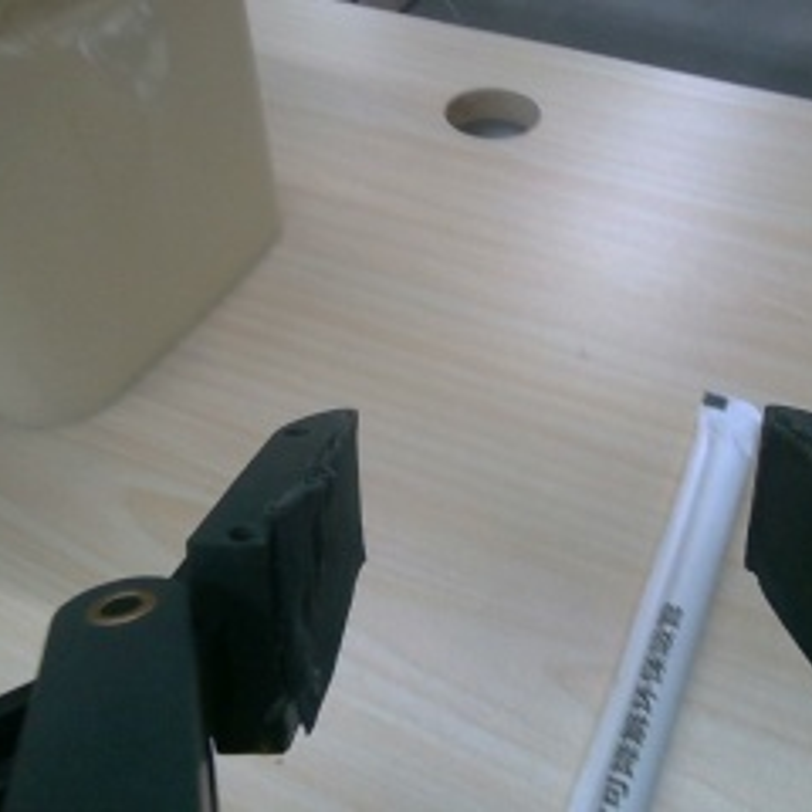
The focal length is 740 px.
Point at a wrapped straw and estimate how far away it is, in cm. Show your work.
Location: (671, 617)
Endpoints: (639, 599), (704, 620)
Size in pixels = √((704 - 639)² + (620 - 599)²) = 68 px
True size ≈ 1.9 cm
Distance = focal length · true size / size in pixels = 740 · 1.9 / 68 = 20.7 cm
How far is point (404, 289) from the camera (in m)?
0.298
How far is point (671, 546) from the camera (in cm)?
22.5
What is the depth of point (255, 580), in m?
0.068
